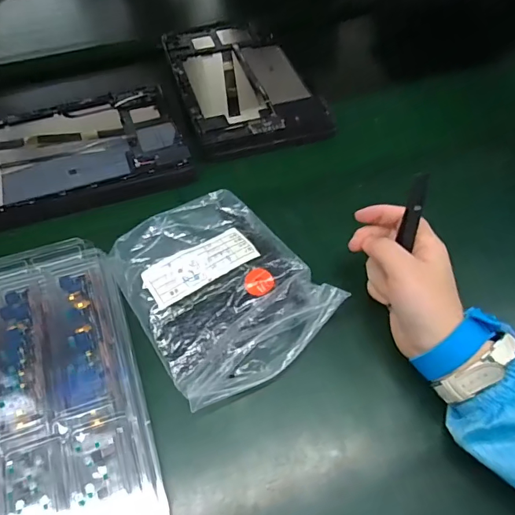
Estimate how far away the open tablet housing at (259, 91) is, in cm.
51.9
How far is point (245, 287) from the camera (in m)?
0.340
